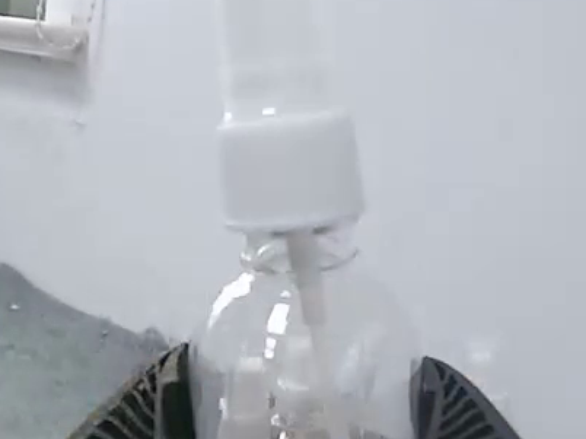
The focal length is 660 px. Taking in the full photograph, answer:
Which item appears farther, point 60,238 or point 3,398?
point 60,238

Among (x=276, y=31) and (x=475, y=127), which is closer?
(x=276, y=31)

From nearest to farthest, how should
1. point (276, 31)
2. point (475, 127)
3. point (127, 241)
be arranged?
point (276, 31), point (475, 127), point (127, 241)

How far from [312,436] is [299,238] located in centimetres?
3.6

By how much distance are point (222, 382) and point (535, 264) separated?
374mm

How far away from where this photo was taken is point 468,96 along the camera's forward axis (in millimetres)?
466

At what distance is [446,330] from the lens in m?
0.483

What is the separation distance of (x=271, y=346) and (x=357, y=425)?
2.1 cm

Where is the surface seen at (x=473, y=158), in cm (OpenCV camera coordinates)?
(12.9, -4.4, 46.5)

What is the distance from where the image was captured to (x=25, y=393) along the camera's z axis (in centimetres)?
49.7

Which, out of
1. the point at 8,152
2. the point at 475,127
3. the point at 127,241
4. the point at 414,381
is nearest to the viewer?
the point at 414,381

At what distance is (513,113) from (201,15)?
0.292m

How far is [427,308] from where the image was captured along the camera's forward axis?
1.606 feet

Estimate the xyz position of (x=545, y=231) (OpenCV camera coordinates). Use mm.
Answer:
(173, 8, 441)

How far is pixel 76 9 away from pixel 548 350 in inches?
21.55

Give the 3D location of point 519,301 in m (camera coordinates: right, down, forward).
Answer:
(0.160, 0.058, 0.455)

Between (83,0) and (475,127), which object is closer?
(475,127)

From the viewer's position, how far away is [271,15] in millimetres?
99

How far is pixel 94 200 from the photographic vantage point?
67.1 centimetres

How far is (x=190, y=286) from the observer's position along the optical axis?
0.603 m

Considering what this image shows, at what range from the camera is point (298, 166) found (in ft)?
0.335

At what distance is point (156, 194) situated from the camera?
2.047 ft

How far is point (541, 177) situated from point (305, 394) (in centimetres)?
37.1
